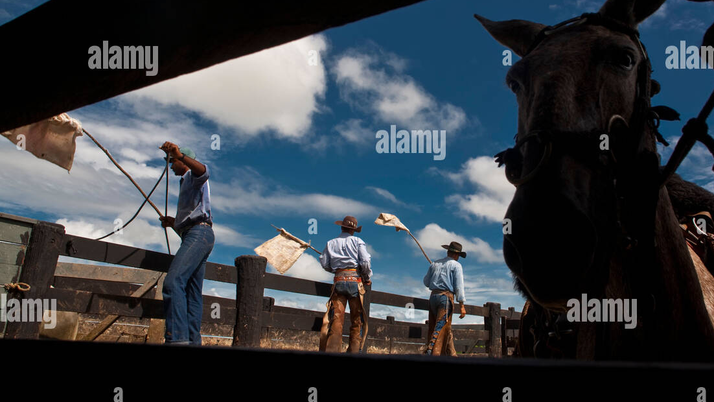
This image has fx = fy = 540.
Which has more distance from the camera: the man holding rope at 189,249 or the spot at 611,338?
the man holding rope at 189,249
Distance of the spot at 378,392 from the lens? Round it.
approximately 1.0 meters
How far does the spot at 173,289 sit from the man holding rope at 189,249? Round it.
approximately 0.3 meters
